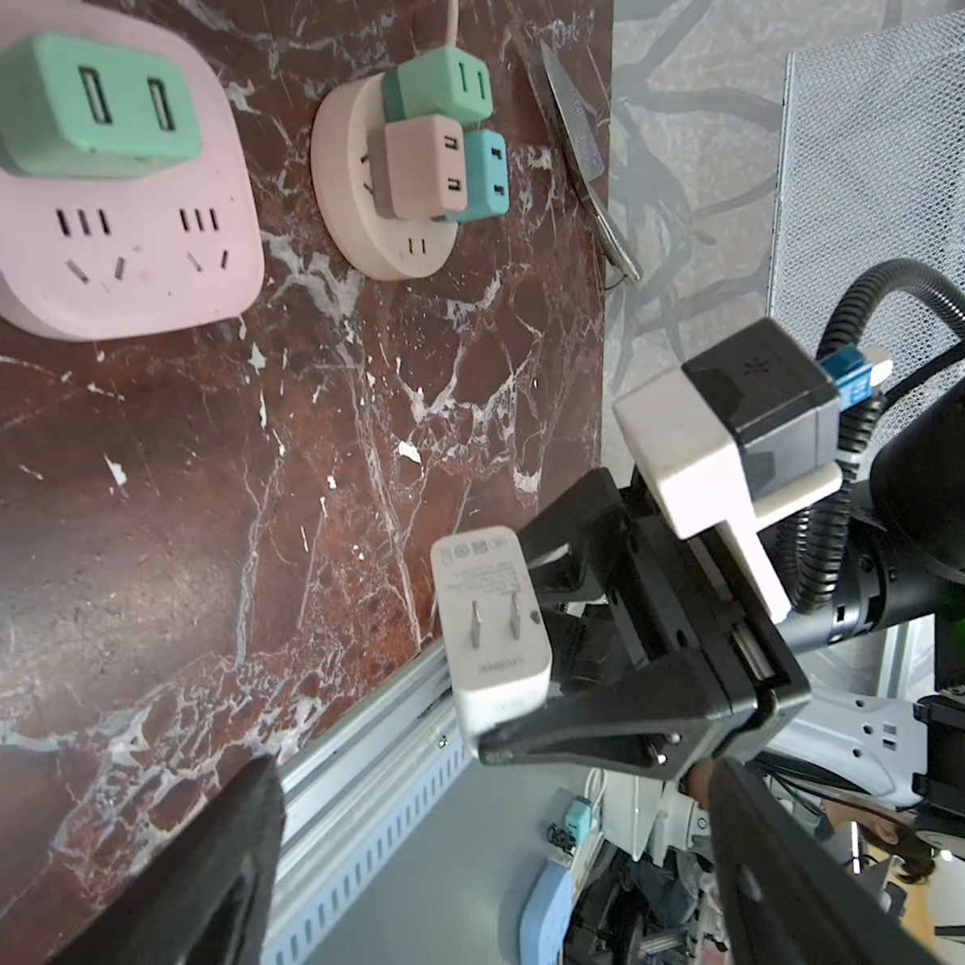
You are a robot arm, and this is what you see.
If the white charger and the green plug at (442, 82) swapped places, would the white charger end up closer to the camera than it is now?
no
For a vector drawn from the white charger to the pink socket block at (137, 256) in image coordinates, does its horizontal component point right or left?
left
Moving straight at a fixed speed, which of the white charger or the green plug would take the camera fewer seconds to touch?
the white charger
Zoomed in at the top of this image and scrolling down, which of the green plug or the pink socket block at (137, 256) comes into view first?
the green plug
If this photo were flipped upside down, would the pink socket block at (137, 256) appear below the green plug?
no
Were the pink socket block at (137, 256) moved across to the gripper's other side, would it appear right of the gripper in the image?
yes
